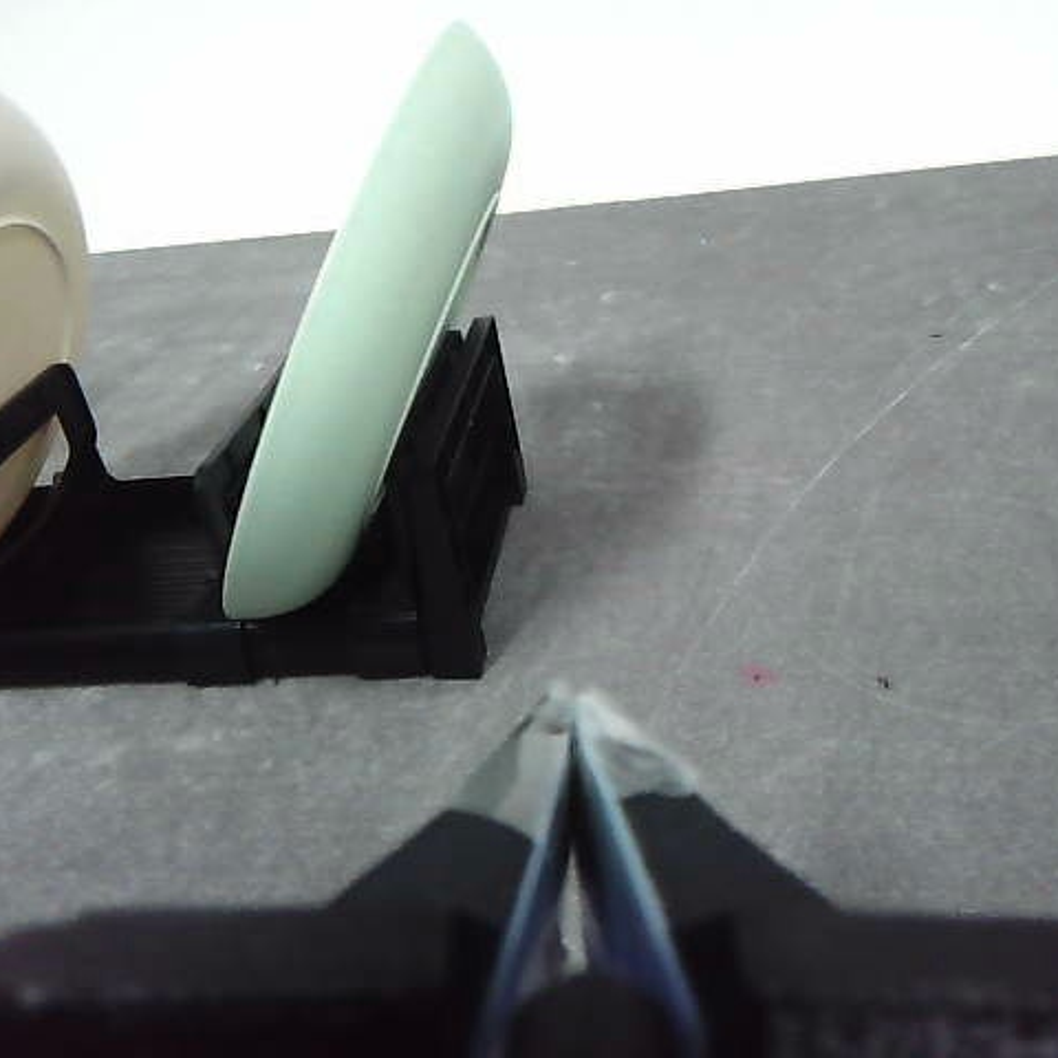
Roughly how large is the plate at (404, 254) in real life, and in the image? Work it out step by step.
True span: about 17.1 cm
Edges: (255, 617), (486, 52)
Apparent span = sqrt((486 - 255)^2 + (617 - 52)^2) = 610 px
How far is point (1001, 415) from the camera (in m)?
0.412
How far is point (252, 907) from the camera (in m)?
0.261
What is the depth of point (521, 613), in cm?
34.8
